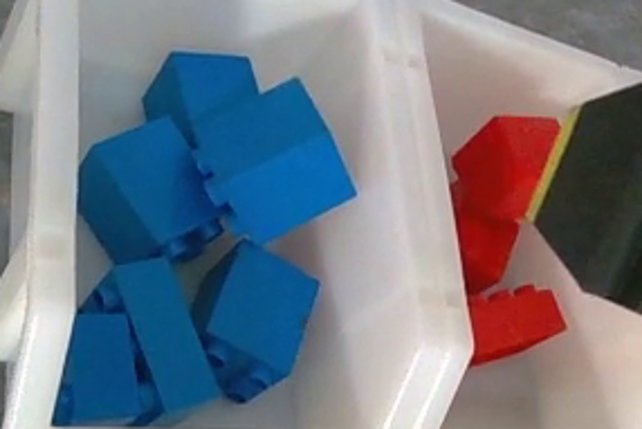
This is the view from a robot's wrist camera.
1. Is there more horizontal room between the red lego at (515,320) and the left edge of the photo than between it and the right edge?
yes
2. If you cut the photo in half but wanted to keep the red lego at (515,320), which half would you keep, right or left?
right
